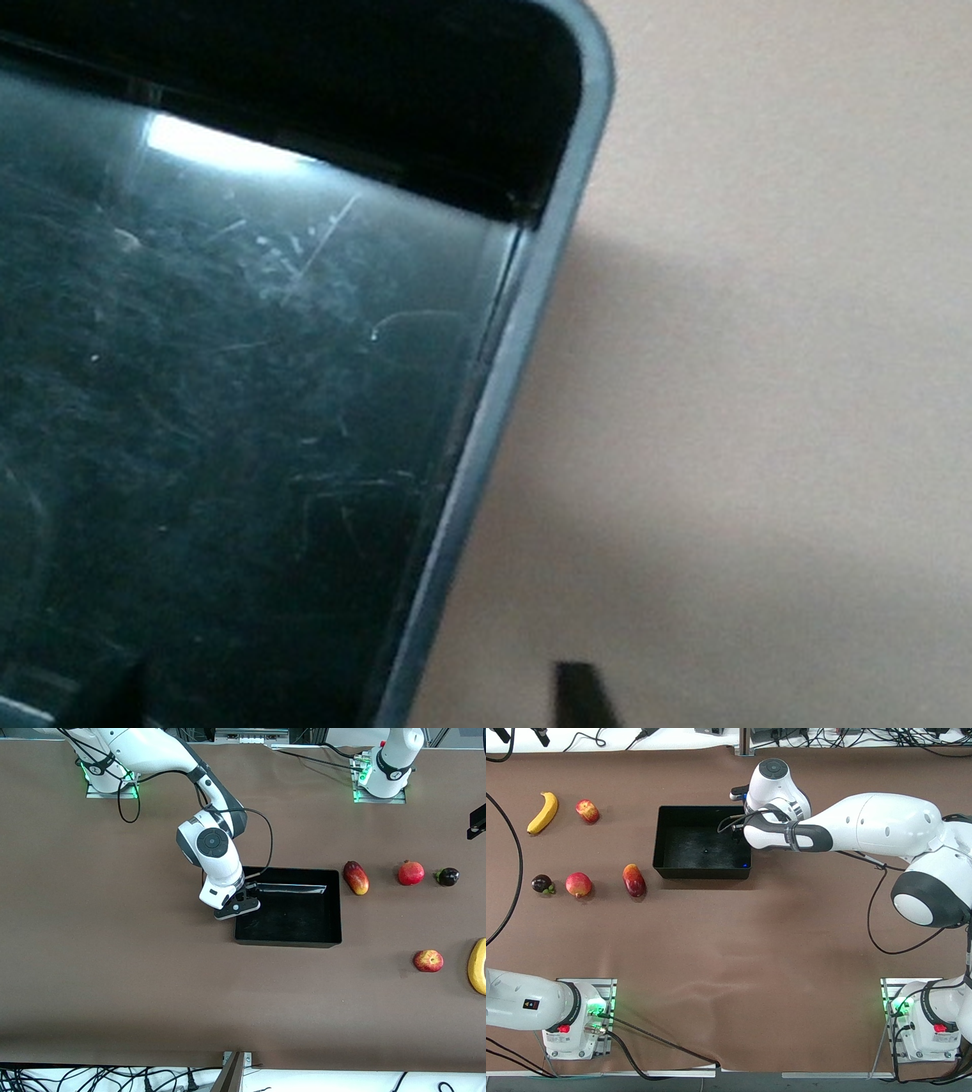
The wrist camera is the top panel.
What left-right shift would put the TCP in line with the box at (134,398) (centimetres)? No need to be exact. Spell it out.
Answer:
Six centimetres to the left
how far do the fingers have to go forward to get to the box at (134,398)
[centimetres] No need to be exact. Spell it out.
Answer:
Eight centimetres
